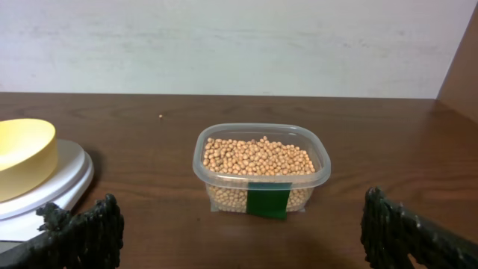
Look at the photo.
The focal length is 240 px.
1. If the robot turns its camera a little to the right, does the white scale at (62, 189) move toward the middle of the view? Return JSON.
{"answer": "no"}
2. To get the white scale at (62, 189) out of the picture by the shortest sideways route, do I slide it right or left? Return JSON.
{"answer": "left"}
